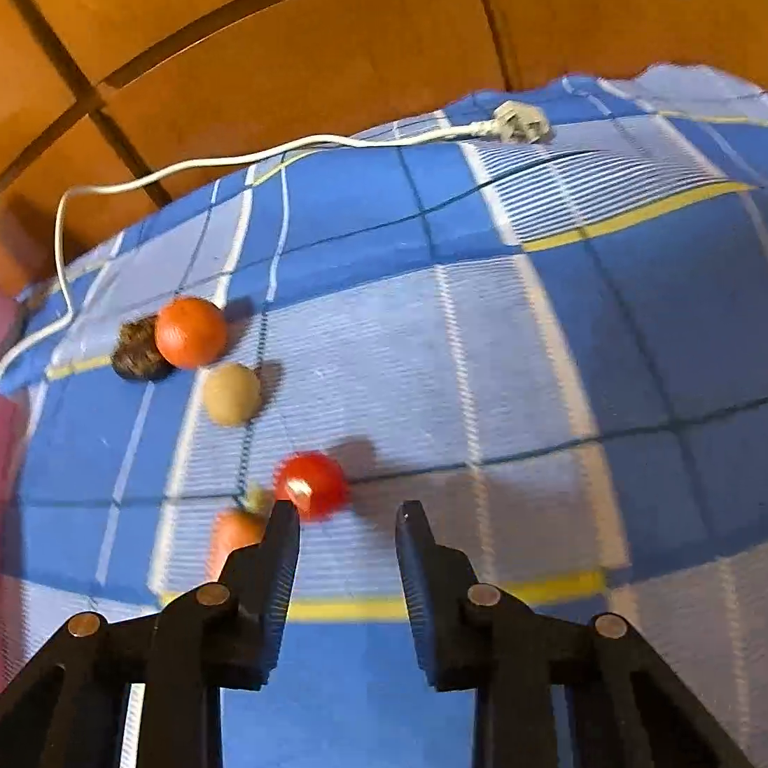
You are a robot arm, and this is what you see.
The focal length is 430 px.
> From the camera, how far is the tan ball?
~0.183 metres.
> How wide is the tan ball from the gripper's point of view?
~0.029 metres.
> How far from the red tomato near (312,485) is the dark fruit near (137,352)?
~0.151 metres.
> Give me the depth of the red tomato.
~0.138 metres.
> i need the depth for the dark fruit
~0.227 metres.
